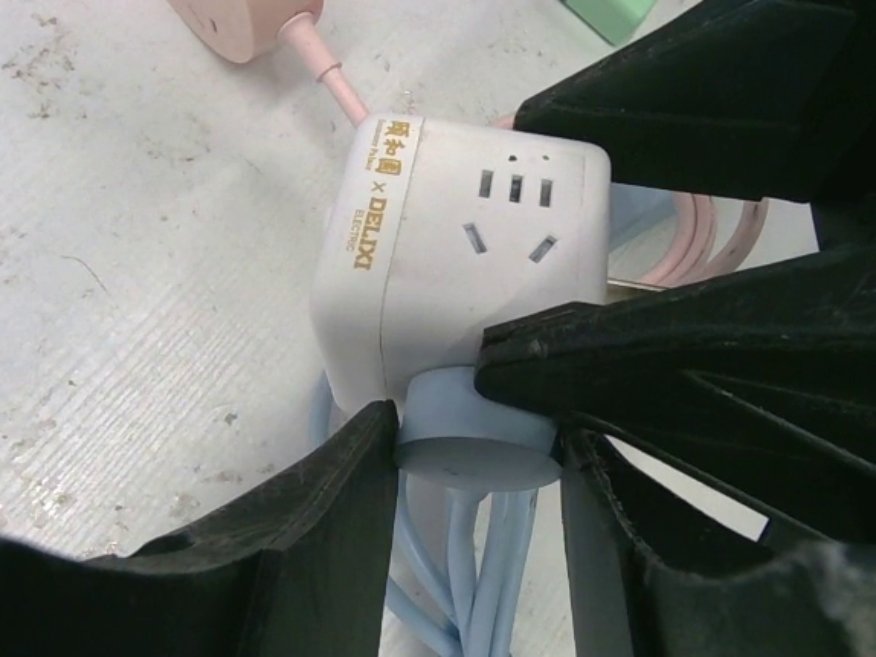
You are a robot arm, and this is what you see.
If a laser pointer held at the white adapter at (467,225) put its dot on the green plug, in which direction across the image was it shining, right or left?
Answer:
right
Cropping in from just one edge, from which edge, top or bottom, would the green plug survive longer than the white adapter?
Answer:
bottom
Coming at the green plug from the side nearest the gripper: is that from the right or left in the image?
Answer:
left
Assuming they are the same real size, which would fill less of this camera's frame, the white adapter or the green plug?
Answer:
the green plug
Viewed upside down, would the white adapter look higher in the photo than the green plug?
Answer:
yes
